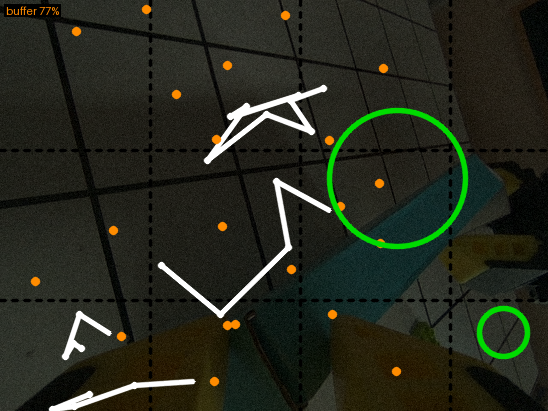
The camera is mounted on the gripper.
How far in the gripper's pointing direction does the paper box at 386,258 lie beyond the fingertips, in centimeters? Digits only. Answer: 3.6
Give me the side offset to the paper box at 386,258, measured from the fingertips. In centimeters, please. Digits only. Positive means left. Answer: -4.1
